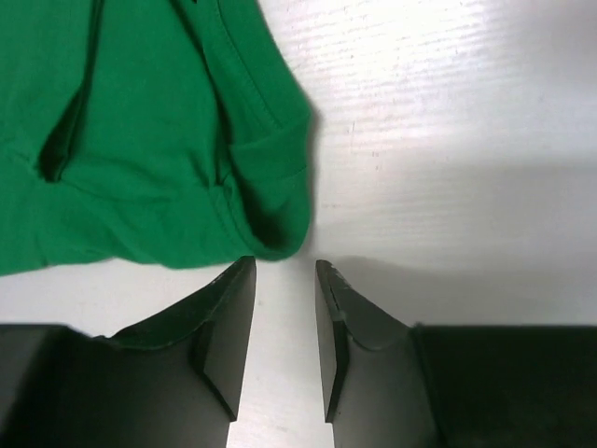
Not the pixel distance, the real one: how far is the spot at pixel (150, 335) from the spot at pixel (65, 221)? (Unit: centimetres) A rough figure will do.

20cm.

In this picture, how far from the camera is the spot at pixel (519, 186)? (Unit: centimetres) A rough figure will do.

13cm.

So how far away from us is the spot at pixel (340, 140) in this picture? (Unit: centimetres) A rough figure will do.

15cm.

What is the distance between the camera and the spot at pixel (150, 335)? (Unit: centimetres) A rough figure will do.

7cm.

